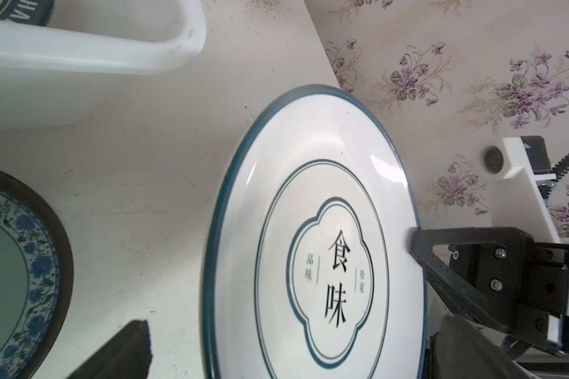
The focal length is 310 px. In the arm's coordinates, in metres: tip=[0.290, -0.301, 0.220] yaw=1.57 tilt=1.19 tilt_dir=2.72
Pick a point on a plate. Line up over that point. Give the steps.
Plate: pixel (316, 268)
Spot straight below the gripper: (237, 337)
Gap right in the image ≈ 0.051 m
Gap up in the image ≈ 0.032 m
Image right, in the arm's axes = (cos(yaw), sin(yaw)) = (cos(1.57), sin(1.57)) = (0.001, 1.000)
Image up, in the arm's axes = (-sin(yaw), cos(yaw)) = (-1.000, 0.001)
Move = gap right · image right + gap up · image up = 0.051 · (0.001, 1.000) + 0.032 · (-1.000, 0.001) = (-0.032, 0.051) m
Target = tip + move = (0.290, -0.301) + (-0.032, 0.051) = (0.258, -0.250) m
Distance to move = √((-0.032)² + 0.051²) = 0.060 m
Lined up already (within 0.02 m)? 0.060 ≥ 0.02, so no
